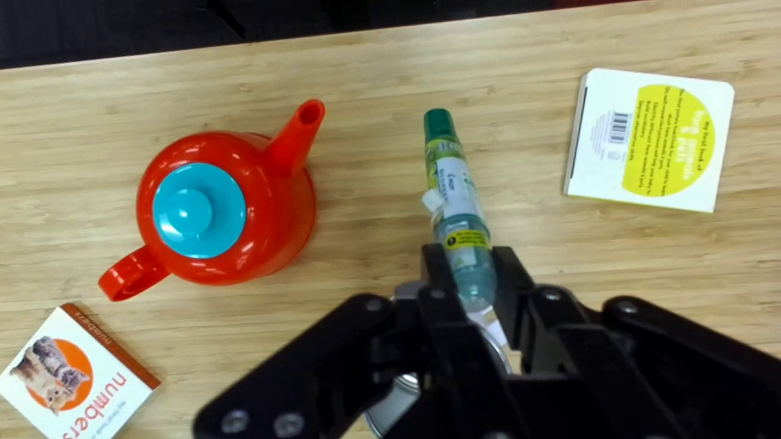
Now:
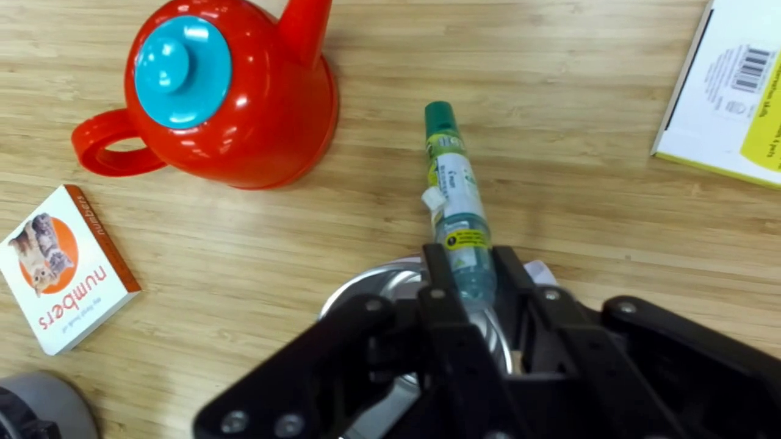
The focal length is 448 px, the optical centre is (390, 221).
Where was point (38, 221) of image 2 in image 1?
[38, 345]
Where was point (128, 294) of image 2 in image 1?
[152, 391]
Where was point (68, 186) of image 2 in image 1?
[64, 306]
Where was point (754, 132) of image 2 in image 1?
[628, 171]
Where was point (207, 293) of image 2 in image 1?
[228, 371]
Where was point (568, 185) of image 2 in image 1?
[510, 225]
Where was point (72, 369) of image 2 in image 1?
out of view
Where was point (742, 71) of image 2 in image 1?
[613, 129]
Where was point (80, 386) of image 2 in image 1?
out of view
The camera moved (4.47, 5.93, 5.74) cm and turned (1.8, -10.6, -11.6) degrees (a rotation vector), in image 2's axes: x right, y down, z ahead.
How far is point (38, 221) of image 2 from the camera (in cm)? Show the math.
Match in image 1: (38, 345)
Lens distortion: small
With the camera's turn undone = (38, 345) rotated by (-1.8, 10.6, 11.6) degrees = (138, 287)
Disparity in x = 138 - 38 = 100 px
Pixels from centre = 138 - 390 = -252 px
Depth = (focal length * move right - pixels from centre * move ahead) / disparity = (448 * 4.47 - (-252) * 5.74) / 100 = (2002.56 - (-1446.48)) / 100 = 3449.04 / 100 = 34.5 cm
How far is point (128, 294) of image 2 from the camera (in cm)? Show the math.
Match in image 1: (152, 391)
Lens distortion: small
With the camera's turn undone = (152, 391) rotated by (-1.8, 10.6, 11.6) degrees = (220, 353)
Disparity in x = 220 - 128 = 92 px
Pixels from centre = 220 - 390 = -170 px
Depth = (focal length * move right - pixels from centre * move ahead) / disparity = (448 * 4.47 - (-170) * 5.74) / 92 = (2002.56 - (-975.8)) / 92 = 2978.36 / 92 = 32.4 cm
